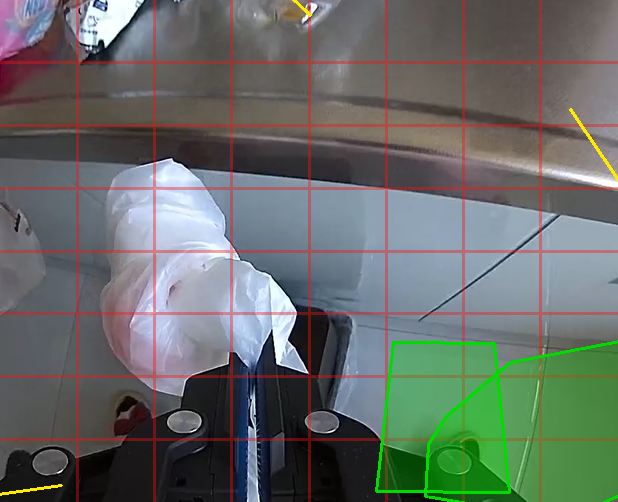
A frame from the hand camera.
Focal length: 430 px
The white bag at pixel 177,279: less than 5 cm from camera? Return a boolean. False
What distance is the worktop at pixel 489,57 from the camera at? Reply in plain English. It's about 16.2 cm away.
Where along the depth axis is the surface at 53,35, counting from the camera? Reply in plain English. Roughly 19.9 cm from the viewpoint.
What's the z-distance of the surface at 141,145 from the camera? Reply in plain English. It's 17.9 cm away.
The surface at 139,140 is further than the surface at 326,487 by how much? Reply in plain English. It's 10.6 cm farther away.
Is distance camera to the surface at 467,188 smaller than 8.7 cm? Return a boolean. False
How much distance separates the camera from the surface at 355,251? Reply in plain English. Roughly 39.0 cm.
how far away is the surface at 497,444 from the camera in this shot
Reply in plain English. 81.7 cm.
